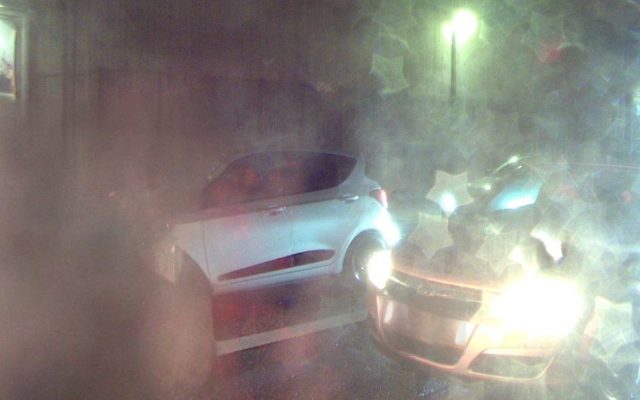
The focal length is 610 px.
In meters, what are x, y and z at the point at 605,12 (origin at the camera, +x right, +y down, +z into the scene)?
(8.45, -5.33, 17.04)

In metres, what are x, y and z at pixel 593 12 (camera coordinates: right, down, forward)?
(8.13, -5.33, 17.15)

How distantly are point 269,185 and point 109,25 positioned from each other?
6341 millimetres

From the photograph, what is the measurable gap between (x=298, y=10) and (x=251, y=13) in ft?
3.96

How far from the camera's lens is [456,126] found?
16251 mm

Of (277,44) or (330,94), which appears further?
(330,94)

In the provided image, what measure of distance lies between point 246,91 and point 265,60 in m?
0.76

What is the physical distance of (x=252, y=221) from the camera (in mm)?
5620

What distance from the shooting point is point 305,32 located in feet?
43.4

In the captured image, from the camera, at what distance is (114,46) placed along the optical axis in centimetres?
1089

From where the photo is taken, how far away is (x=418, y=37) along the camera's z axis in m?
15.3

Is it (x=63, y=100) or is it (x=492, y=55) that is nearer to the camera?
(x=63, y=100)

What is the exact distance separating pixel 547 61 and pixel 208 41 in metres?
11.8

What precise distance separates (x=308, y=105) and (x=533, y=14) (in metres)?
8.94

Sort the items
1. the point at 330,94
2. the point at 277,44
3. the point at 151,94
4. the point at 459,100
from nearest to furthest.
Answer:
1. the point at 151,94
2. the point at 277,44
3. the point at 330,94
4. the point at 459,100

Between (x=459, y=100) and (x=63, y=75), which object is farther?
(x=459, y=100)

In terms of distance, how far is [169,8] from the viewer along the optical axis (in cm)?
1141

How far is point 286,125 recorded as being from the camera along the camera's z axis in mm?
13177

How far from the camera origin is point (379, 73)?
47.9 ft

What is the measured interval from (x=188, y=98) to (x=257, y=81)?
1554 millimetres

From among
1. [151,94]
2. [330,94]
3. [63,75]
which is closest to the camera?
[63,75]

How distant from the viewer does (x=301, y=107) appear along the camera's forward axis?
13332 millimetres

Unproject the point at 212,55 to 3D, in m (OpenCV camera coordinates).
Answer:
(-2.06, -2.70, 11.98)
